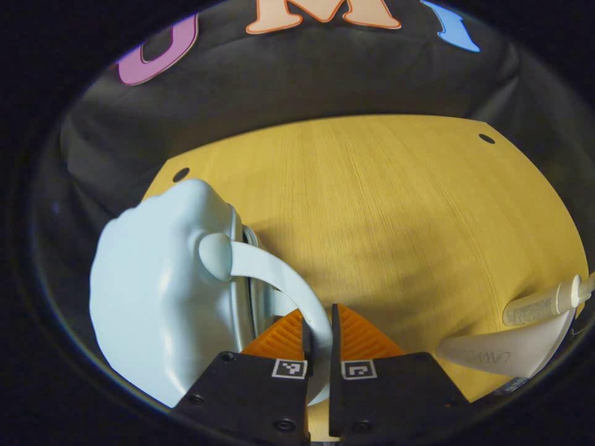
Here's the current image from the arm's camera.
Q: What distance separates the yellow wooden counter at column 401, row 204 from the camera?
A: The depth is 0.286 m.
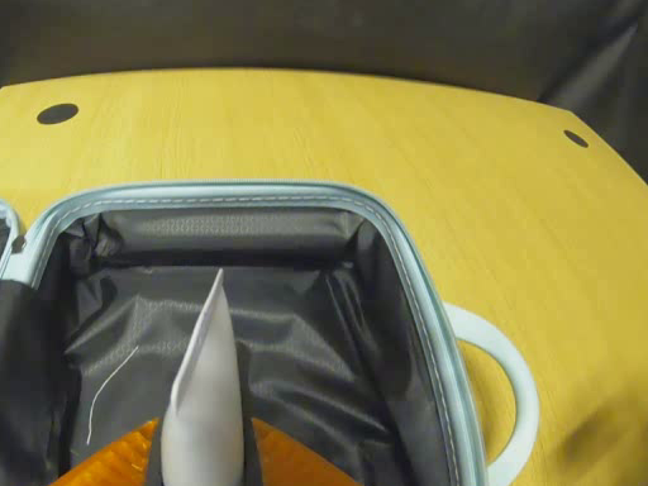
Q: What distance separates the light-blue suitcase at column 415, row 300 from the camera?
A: The depth is 0.222 m.
